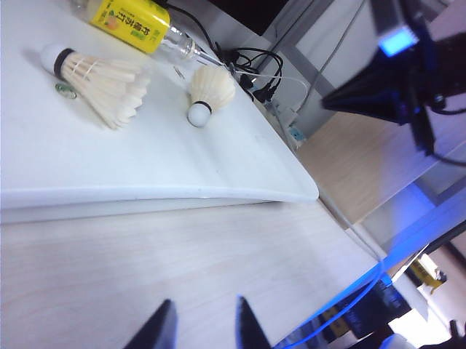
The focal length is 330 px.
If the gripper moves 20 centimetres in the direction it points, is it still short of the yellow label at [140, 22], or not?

Yes.

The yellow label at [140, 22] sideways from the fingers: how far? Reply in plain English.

About 11.7 centimetres to the left.

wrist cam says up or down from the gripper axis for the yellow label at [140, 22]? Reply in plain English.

It's up.

